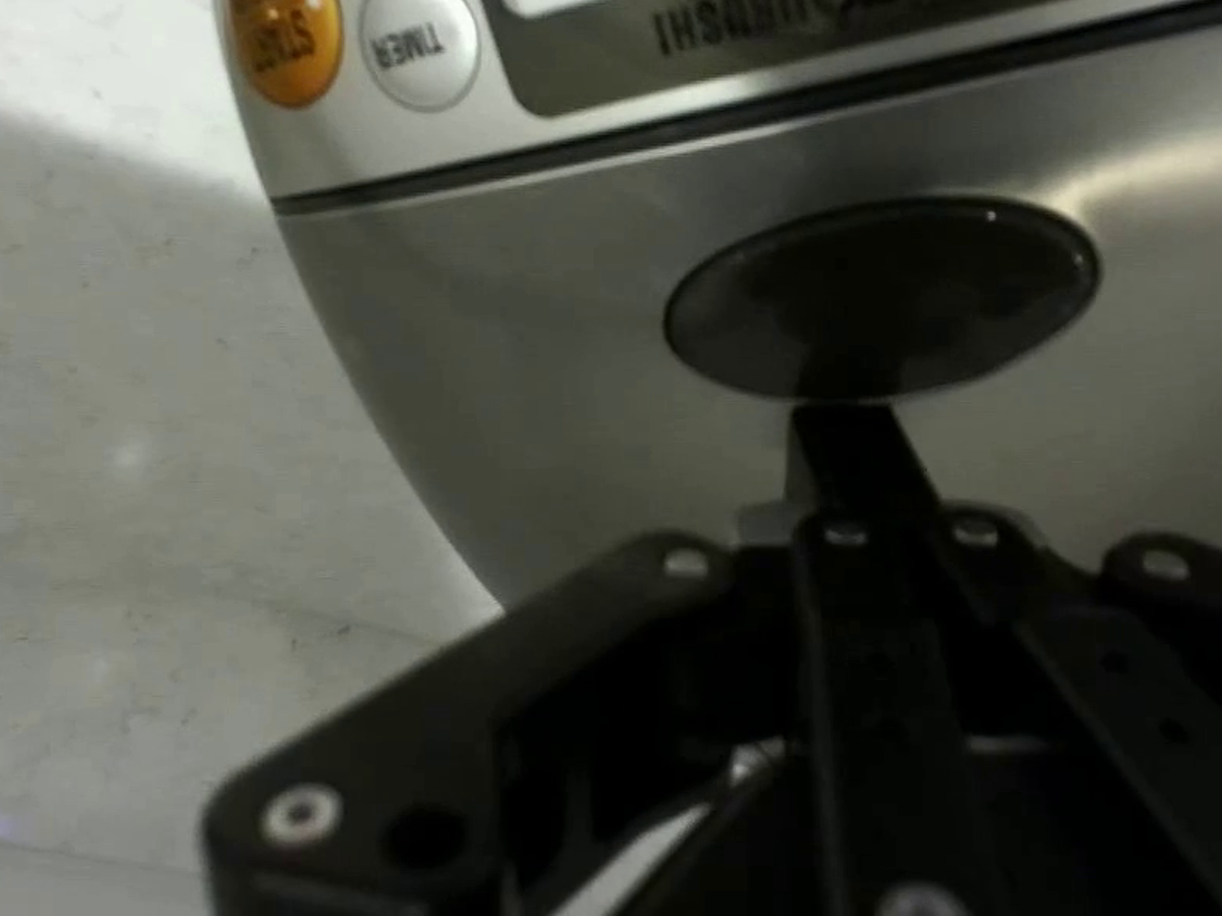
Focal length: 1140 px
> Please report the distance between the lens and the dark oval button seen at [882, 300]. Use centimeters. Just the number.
15.6
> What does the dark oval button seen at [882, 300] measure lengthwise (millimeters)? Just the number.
59
